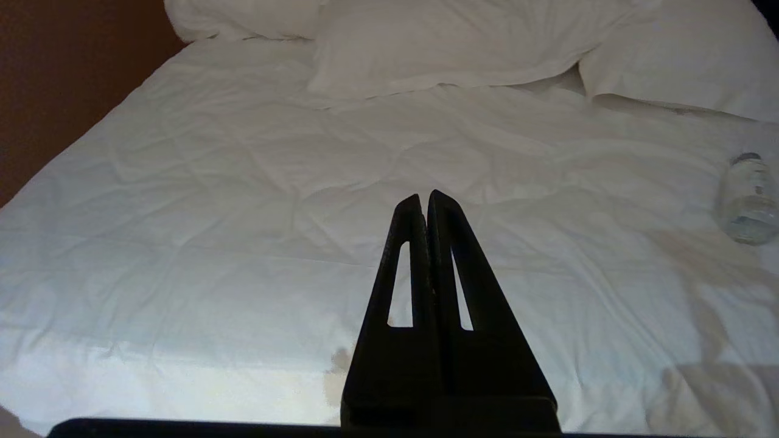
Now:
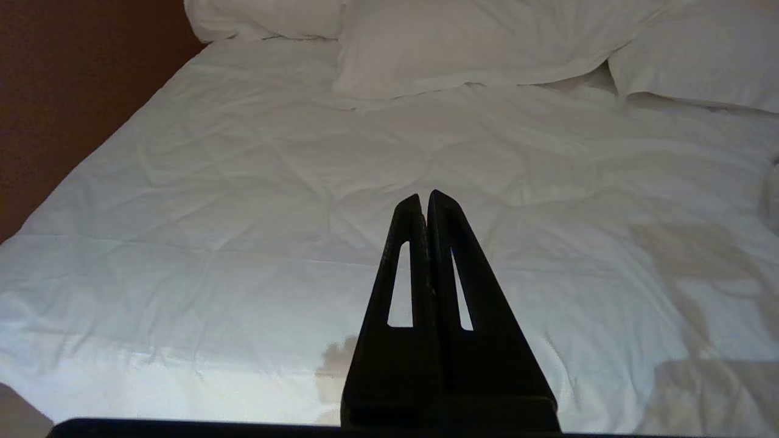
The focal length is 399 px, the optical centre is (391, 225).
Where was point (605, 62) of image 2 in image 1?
[576, 64]
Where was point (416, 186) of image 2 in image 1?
[383, 185]
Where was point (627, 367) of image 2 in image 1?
[573, 361]
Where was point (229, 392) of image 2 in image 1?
[185, 386]
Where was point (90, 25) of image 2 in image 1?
[74, 22]
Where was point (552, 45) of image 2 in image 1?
[523, 47]
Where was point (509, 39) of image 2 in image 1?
[481, 41]
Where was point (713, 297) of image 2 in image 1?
[661, 293]
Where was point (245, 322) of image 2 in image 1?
[203, 317]
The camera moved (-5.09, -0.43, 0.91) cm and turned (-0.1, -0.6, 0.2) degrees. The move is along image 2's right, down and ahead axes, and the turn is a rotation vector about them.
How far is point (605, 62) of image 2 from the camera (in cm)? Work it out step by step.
Match in image 1: (576, 64)
Lens distortion: small
Without the rotation = (576, 64) rotated by (0.1, 0.6, -0.2) degrees = (581, 62)
Disparity in x = 581 − 605 = -24 px
Pixels from centre = 581 − 391 = 190 px
Depth = (focal length × move right − pixels from centre × move ahead) ÷ disparity = (399 × (-5.09) − 190 × 0.91) ÷ (-24) = (-2030.91 − 172.9) ÷ (-24) = -2203.81 ÷ (-24) = 91.8 cm
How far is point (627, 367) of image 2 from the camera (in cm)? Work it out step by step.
Match in image 1: (573, 361)
Lens distortion: small
Without the rotation = (573, 361) rotated by (0.1, 0.6, -0.2) degrees = (578, 360)
Disparity in x = 578 − 627 = -49 px
Pixels from centre = 578 − 391 = 187 px
Depth = (focal length × move right − pixels from centre × move ahead) ÷ disparity = (399 × (-5.09) − 187 × 0.91) ÷ (-49) = (-2030.91 − 170.17) ÷ (-49) = -2201.08 ÷ (-49) = 44.9 cm
